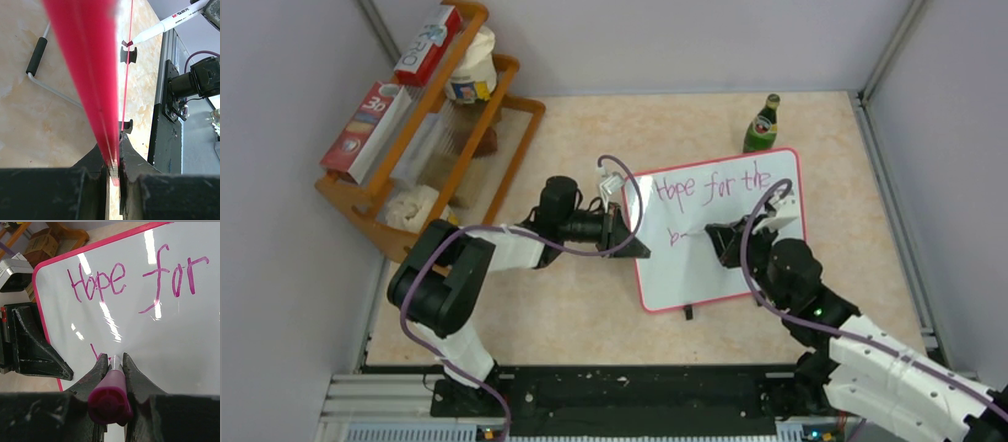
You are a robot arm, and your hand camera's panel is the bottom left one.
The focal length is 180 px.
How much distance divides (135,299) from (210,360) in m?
0.098

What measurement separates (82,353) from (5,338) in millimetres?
112

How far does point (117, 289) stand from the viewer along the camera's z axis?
20.1 cm

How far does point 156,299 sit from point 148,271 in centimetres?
2.9

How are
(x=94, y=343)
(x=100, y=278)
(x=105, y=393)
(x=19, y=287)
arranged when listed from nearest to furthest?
(x=105, y=393) < (x=100, y=278) < (x=94, y=343) < (x=19, y=287)

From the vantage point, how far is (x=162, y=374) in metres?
0.197

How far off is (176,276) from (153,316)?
46mm

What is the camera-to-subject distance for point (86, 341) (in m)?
0.238

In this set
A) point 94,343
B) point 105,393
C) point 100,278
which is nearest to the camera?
point 105,393

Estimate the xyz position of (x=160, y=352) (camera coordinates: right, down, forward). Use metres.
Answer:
(0.055, 0.022, 0.193)

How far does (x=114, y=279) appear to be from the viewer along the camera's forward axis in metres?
0.200

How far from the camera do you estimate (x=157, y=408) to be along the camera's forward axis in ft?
0.116

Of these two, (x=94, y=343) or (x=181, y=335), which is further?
(x=94, y=343)

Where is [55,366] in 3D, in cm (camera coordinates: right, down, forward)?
(-7.9, 5.0, 26.6)

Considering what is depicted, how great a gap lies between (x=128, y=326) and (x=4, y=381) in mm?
437

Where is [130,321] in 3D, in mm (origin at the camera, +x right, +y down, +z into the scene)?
(23, -12, 202)

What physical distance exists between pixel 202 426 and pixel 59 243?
763mm

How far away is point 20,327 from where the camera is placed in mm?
262

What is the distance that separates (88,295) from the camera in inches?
8.71

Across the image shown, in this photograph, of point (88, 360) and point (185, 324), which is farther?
point (88, 360)

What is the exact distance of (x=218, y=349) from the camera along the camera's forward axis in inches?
6.46

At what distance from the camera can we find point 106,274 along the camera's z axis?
0.667 feet

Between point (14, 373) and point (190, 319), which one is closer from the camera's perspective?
point (190, 319)
